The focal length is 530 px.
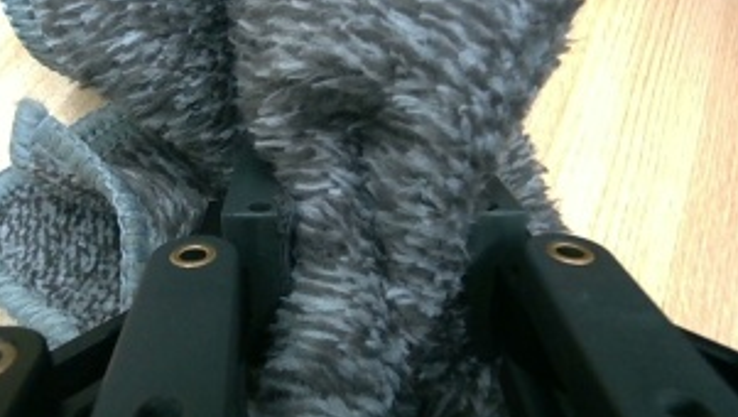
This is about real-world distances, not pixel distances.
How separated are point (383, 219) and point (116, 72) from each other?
54mm

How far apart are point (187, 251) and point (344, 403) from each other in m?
0.032

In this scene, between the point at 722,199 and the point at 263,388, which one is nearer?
the point at 263,388

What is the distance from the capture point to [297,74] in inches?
3.13

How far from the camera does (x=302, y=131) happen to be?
8.5 cm

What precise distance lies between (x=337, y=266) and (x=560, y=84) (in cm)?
9.1

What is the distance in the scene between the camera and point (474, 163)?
0.274 feet

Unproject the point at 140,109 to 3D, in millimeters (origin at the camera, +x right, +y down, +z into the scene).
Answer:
(-42, -18, 94)

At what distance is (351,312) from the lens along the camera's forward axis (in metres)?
0.081

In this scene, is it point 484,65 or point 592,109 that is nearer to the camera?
point 484,65

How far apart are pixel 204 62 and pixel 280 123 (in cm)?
2.3

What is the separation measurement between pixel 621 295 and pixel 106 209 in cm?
8.4

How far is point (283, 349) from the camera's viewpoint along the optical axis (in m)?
0.079

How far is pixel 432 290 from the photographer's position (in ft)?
0.275

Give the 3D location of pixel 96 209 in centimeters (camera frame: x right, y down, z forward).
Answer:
(-5.0, 0.0, 9.3)

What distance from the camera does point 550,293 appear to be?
7.1 cm

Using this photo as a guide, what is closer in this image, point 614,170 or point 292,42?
point 292,42

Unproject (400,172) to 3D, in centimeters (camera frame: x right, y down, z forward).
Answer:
(0.5, -0.5, 8.1)

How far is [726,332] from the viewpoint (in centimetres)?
12.9

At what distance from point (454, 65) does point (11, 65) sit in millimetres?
97

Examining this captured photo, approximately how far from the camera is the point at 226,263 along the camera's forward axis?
0.074 metres
